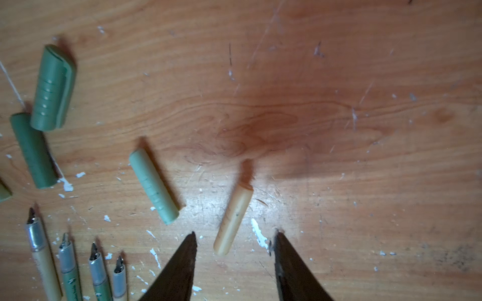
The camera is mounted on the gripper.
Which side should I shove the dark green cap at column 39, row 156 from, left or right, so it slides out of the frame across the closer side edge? right
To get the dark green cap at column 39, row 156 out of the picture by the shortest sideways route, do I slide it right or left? left
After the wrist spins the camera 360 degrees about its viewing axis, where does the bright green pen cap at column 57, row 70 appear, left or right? left
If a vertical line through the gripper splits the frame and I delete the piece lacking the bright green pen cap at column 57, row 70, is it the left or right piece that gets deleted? right
